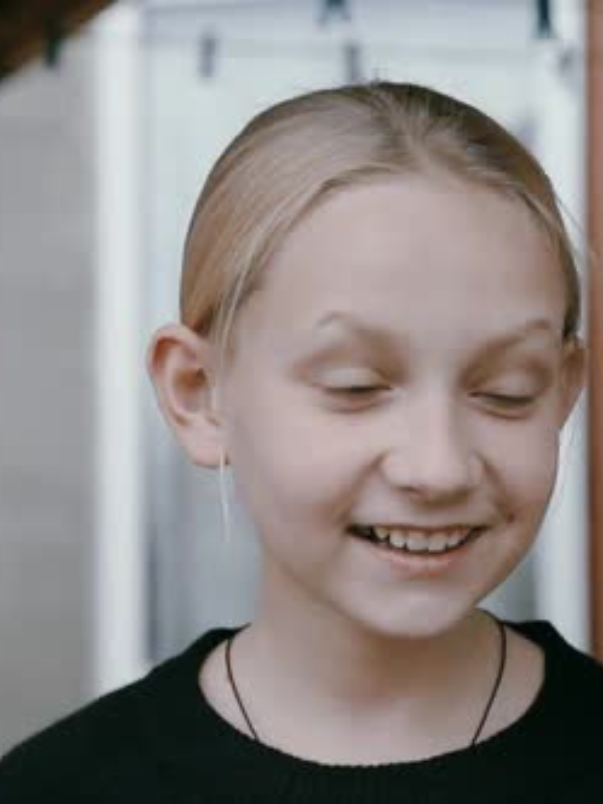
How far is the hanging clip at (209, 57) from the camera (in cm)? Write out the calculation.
Edge pixels: (209, 30), (204, 78)
True size ≈ 7.1 cm
Apparent size = √((209 − 204)² + (78 − 30)²) = 48 px
Focal length ≈ 1770 px
Distance = focal length × true size ÷ apparent size = 1770 × 7.1 ÷ 48 = 261.8 cm
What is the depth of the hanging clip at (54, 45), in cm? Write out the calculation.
Edge pixels: (55, 17), (51, 68)
True size ≈ 6.2 cm
Apparent size = √((55 − 51)² + (68 − 17)²) = 51 px
Distance = focal length × true size ÷ apparent size = 1770 × 6.2 ÷ 51 = 215.2 cm
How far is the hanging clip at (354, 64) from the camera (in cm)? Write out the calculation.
Edge pixels: (351, 39), (354, 83)
True size ≈ 6.5 cm
Apparent size = √((354 − 351)² + (83 − 39)²) = 44 px
Distance = focal length × true size ÷ apparent size = 1770 × 6.5 ÷ 44 = 261.5 cm
